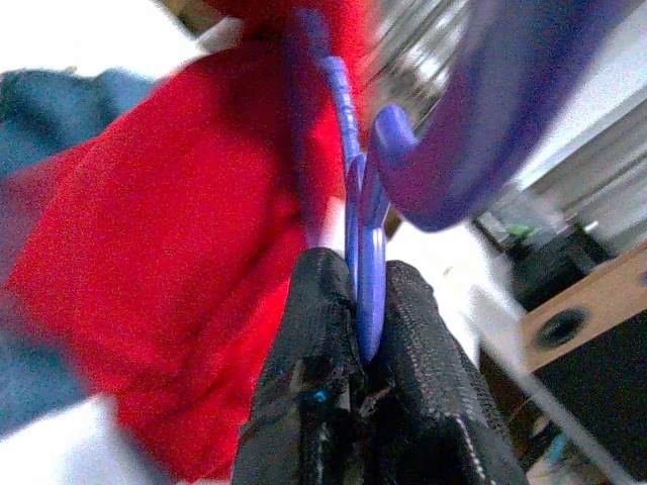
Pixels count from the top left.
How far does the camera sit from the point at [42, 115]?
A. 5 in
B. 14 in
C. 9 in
B. 14 in
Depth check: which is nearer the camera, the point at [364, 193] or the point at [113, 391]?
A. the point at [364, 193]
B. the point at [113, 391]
A. the point at [364, 193]
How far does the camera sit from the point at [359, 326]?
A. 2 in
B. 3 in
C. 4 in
B. 3 in
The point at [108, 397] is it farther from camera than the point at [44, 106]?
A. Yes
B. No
B. No
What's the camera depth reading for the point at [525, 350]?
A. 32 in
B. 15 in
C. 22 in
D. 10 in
A. 32 in
